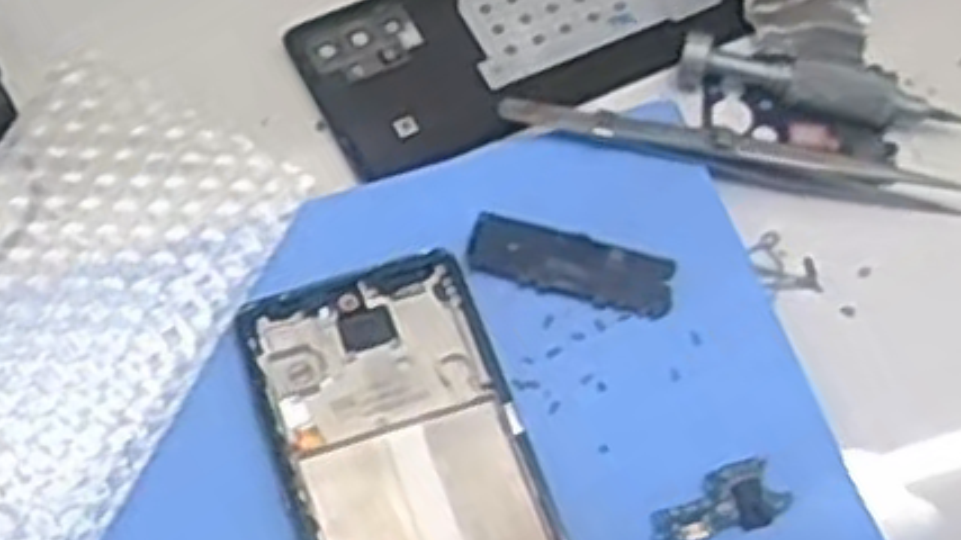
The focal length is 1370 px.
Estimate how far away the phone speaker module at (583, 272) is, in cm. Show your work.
Endpoints: (468, 238), (673, 292)
Physical span: about 6.8 cm
Apparent span = sqrt((673 - 468)^2 + (292 - 238)^2) = 212 px
Depth = focal length * physical span / apparent span = 1370 * 6.8 / 212 = 43.9 cm
